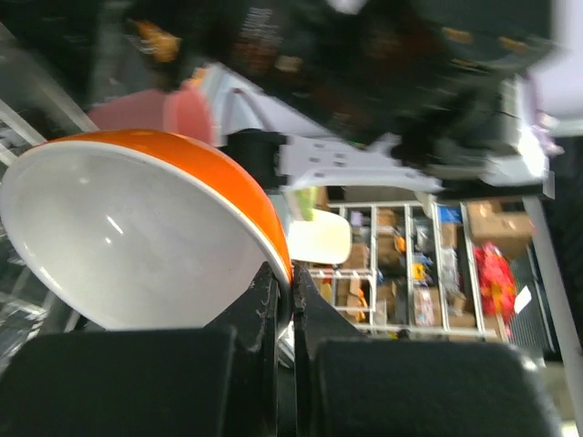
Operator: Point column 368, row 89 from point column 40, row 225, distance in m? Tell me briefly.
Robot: They're about 0.149 m apart.
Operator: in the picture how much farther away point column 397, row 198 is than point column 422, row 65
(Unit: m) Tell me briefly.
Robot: That's about 4.096 m.
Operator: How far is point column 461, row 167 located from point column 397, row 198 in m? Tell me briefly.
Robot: My estimate is 4.185 m.
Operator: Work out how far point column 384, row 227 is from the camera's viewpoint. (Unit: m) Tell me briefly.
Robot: 4.039 m.
